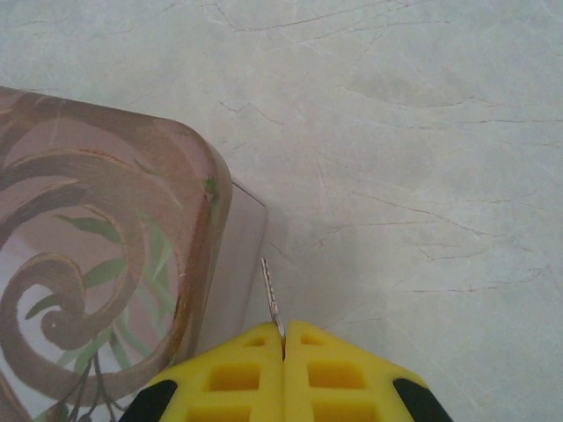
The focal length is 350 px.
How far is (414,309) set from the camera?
0.143 metres

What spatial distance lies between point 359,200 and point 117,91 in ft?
0.422

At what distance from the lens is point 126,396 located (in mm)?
72

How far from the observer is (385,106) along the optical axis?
15.2 centimetres

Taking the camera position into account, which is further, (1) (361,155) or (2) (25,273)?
(1) (361,155)

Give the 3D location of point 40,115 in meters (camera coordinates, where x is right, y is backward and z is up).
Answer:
(-0.056, -0.081, 0.023)

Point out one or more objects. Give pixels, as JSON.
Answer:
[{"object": "thin silvery metal key", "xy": [272, 294]}]

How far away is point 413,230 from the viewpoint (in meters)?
0.146

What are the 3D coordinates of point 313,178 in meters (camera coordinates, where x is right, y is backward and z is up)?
(0.016, -0.153, 0.015)

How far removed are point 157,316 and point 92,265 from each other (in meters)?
0.018

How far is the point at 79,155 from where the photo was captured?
0.252 ft

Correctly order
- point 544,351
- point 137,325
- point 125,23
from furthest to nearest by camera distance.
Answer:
point 125,23, point 544,351, point 137,325

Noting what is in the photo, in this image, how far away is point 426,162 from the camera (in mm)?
148

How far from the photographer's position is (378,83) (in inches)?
6.05

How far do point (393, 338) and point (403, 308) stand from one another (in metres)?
0.013

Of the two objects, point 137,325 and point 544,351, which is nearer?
point 137,325

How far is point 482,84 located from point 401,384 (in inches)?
5.46

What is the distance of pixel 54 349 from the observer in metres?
0.075
